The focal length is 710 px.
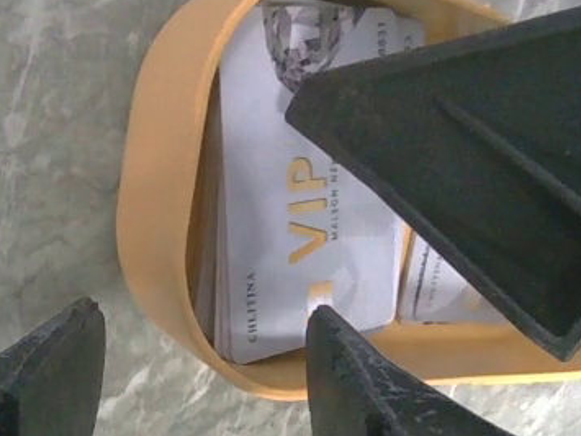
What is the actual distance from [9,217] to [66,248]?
0.016 m

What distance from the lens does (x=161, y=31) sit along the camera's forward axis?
0.556ft

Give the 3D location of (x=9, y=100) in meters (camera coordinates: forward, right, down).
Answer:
(0.159, -0.065, -0.027)

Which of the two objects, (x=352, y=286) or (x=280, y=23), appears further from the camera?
(x=352, y=286)

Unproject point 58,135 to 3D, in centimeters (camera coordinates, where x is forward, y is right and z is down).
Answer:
(16.7, -5.6, -2.0)

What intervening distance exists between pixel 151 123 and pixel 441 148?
0.064 m

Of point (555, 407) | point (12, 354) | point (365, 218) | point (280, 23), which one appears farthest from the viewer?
point (555, 407)

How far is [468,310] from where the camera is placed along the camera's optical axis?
0.223 metres

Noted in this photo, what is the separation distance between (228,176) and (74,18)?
53 mm

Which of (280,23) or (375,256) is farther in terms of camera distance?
(375,256)

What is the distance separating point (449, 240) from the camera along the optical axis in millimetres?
145

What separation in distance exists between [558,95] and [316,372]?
2.63 inches

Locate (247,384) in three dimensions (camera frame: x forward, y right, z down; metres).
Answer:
(0.170, -0.011, 0.040)

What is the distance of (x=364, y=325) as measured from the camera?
7.77 inches

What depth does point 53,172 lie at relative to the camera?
0.550 feet

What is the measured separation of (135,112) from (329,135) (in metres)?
0.048

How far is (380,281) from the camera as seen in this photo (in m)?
0.199

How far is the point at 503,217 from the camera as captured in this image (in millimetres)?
141

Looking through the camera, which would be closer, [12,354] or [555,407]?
[12,354]

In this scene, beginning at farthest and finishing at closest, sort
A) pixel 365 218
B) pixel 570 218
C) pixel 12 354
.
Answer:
pixel 365 218
pixel 570 218
pixel 12 354

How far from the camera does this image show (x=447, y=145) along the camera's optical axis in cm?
14.4

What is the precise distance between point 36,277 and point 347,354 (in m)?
0.093

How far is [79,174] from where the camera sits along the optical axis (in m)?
0.172
